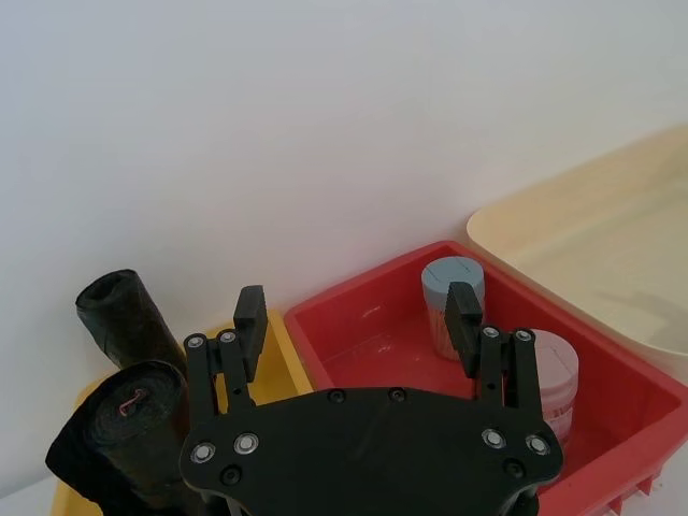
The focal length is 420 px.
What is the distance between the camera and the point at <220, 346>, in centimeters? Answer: The camera is 14.7 cm from the point at <220, 346>.
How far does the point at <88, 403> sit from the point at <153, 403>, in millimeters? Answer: I get 30 mm.
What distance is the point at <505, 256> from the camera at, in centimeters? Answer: That's 47.3 cm.
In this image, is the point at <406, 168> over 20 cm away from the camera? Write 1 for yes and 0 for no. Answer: 1
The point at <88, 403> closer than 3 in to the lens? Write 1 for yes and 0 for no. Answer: 0
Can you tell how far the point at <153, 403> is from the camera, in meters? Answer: I'd estimate 0.188 m.
